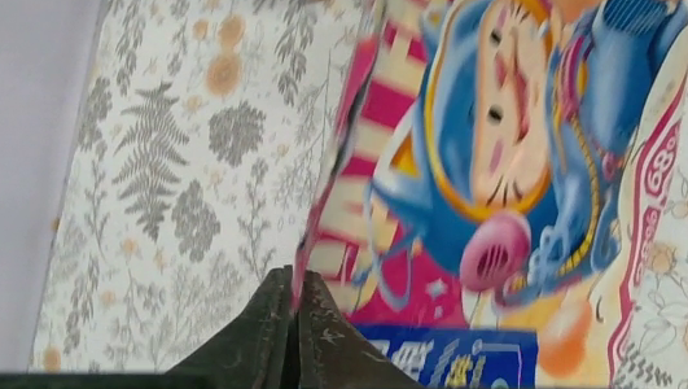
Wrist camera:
What is the distance between the camera and the spot at pixel 228,348 (mm)? Answer in JSON.
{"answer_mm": 90}

How far is the spot at pixel 119,31 from where the picture was taken (mm)? Answer in JSON.
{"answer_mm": 583}

Is the spot at pixel 290,288 more than 200 millimeters from where the picture was taken? Answer in JSON.
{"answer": false}

hey which is further back, the spot at pixel 125,21 or the spot at pixel 464,178
Answer in JSON.
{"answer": "spot at pixel 125,21"}

